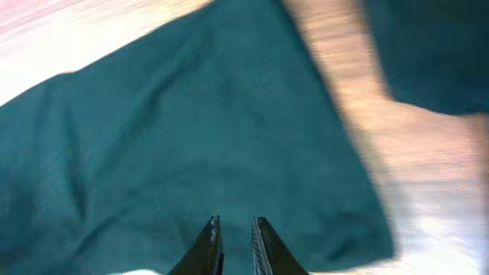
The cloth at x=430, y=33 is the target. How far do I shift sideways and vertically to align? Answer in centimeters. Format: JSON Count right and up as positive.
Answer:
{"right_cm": 15.4, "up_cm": 6.5}
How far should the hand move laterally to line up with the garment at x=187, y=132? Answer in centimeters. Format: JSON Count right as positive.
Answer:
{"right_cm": -6.2}
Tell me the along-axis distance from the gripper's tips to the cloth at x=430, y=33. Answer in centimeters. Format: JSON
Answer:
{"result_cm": 14.9}
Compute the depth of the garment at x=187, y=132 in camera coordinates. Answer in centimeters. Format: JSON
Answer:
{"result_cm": 27.6}
